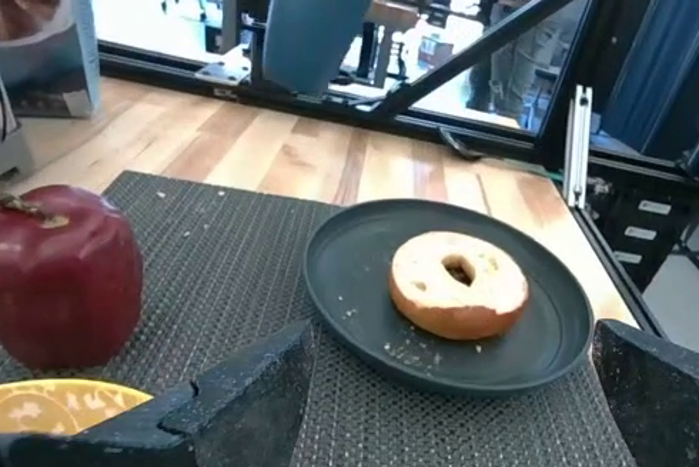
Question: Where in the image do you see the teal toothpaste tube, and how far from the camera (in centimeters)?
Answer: No teal toothpaste tube in view, so I can't say.

Question: which way to nudge the arm for the red fruit @ [52, 272], left or right
Answer: Left, that's it.

